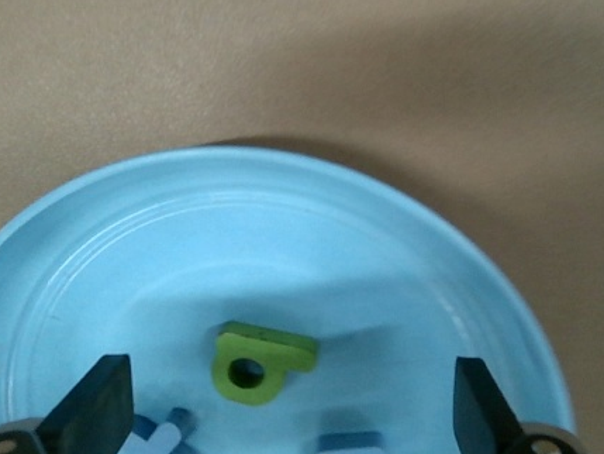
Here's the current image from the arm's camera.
### What is the full left/right, up/down, forward/back move of the jaws toward the blue plate at [252, 169] in millimetres? Digits only. Use signs: + is right and up and forward.
[-11, 66, -4]

